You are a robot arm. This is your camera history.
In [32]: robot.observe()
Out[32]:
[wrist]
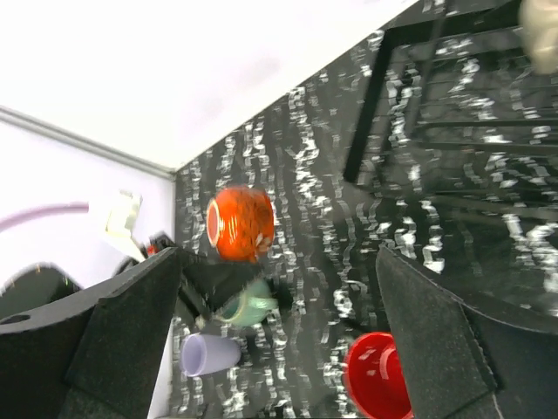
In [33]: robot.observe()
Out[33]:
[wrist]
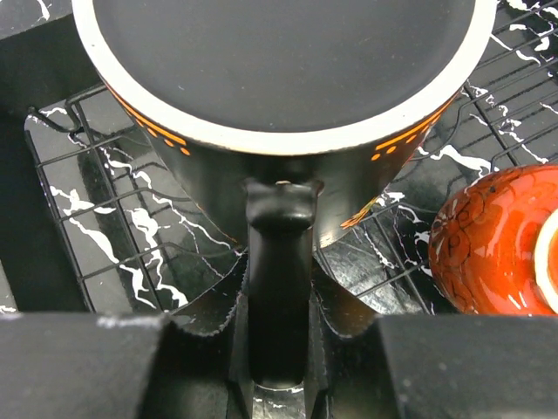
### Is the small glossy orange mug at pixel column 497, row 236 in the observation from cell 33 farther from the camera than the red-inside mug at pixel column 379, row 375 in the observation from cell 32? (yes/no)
No

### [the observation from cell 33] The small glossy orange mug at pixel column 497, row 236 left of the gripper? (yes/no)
No

